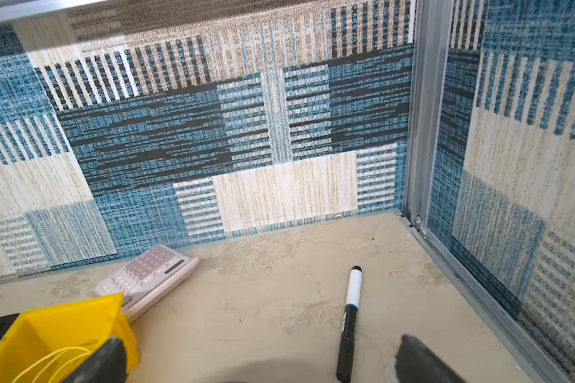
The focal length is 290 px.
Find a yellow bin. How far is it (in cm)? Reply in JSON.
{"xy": [83, 323], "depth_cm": 34.1}
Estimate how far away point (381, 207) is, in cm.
55.1
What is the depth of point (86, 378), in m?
0.076
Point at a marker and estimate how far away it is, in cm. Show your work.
Location: (356, 277)
Opposite edges: (342, 382), (356, 266)
Apparent size = √((356 - 342)² + (382 - 266)²) = 117 px
Physical size ≈ 14.1 cm
Distance = focal length × physical size / apparent size = 290 × 14.1 / 117 = 34.9 cm
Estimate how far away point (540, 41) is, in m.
0.274
